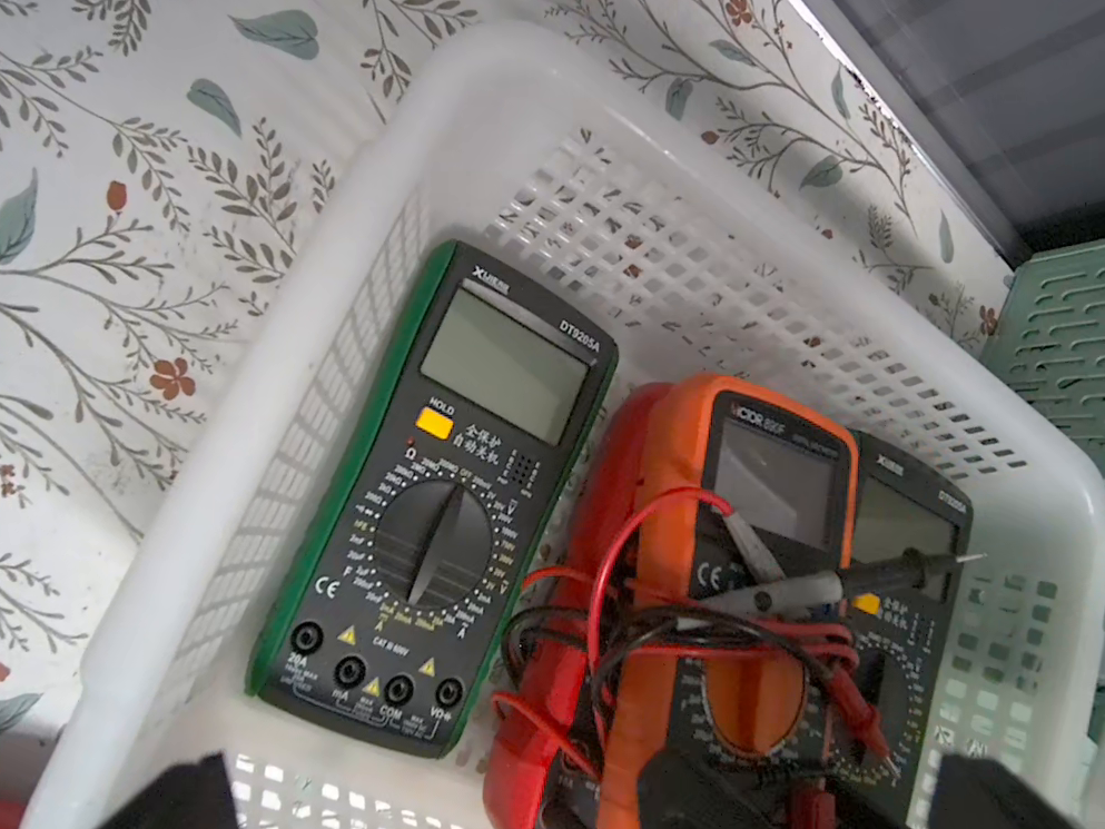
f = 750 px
(1) What's the minimum gripper opening that fits around the multimeter at x=376, y=642 (centimeters)?
Solution: The multimeter at x=376, y=642 is roughly 7.8cm across.
(2) Estimate depth: the multimeter at x=376, y=642. (Unit: centimeters)
Solution: The multimeter at x=376, y=642 is at a depth of 26.4cm.
